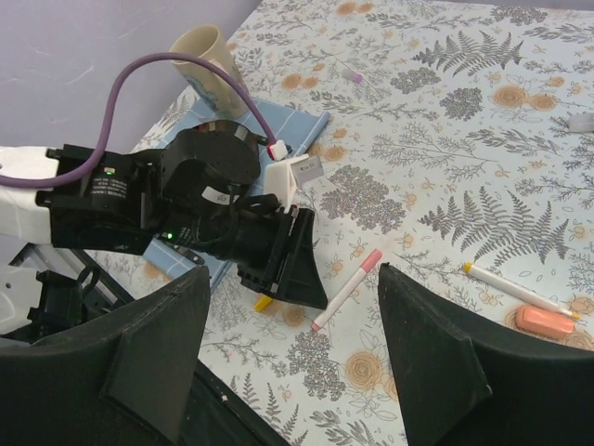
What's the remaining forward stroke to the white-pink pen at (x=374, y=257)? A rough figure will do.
7 inches.
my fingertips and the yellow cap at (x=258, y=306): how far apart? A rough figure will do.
13 inches.
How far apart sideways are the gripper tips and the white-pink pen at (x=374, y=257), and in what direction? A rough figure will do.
4 inches to the right.
